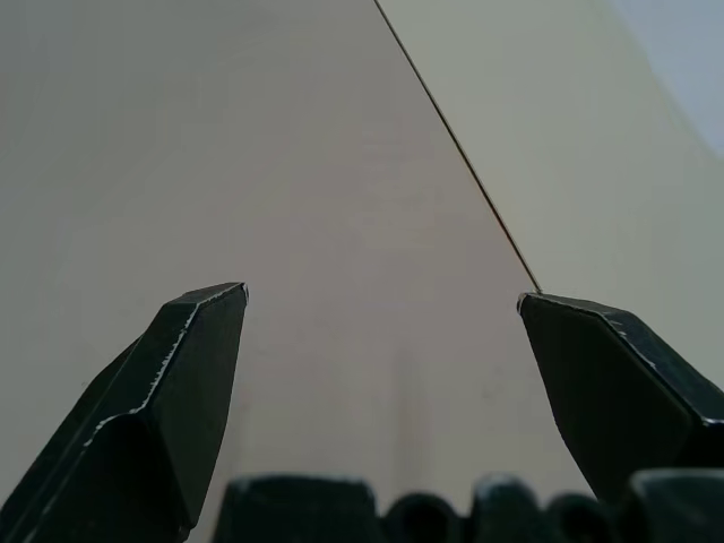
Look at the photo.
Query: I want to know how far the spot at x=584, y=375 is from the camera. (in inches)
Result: 3.0
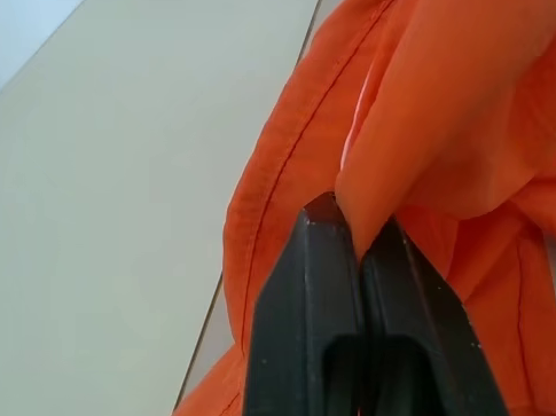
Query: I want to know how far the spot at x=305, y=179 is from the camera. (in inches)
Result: 4.0
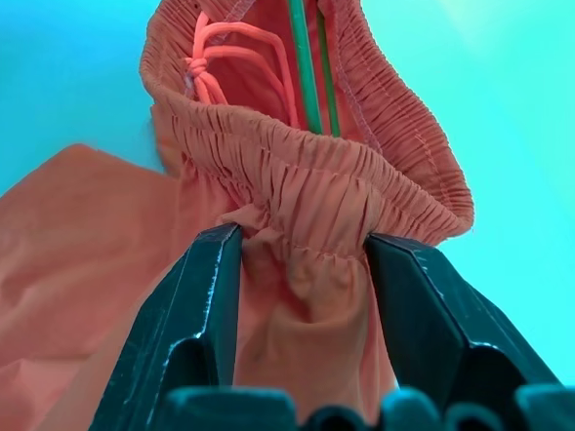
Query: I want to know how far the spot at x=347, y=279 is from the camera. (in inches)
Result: 3.7
